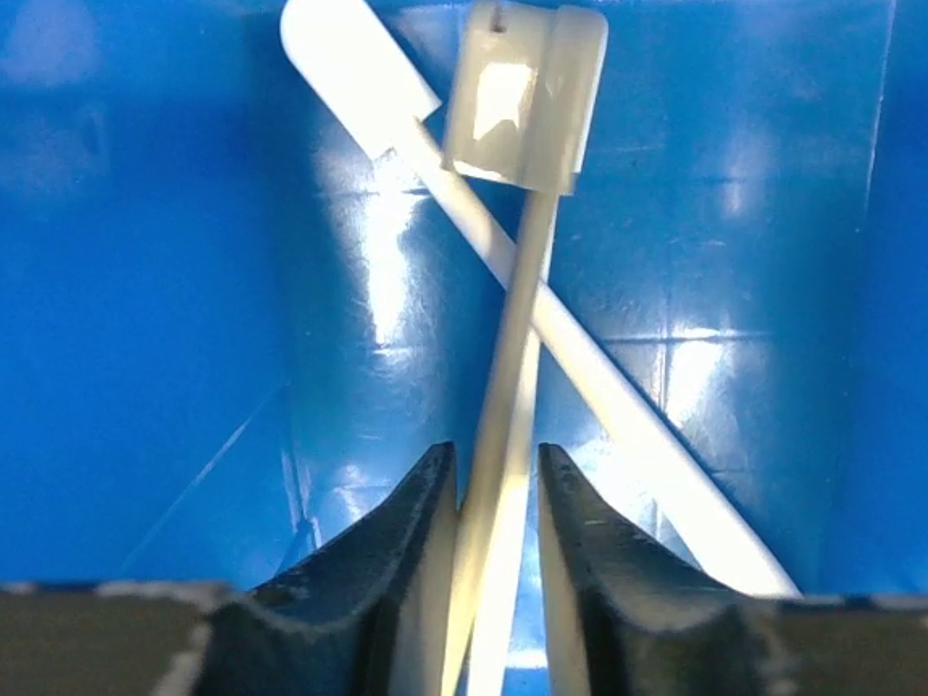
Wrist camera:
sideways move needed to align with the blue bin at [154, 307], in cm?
Should be 5.0 cm to the left.
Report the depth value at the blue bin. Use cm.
It's roughly 10.2 cm from the lens.
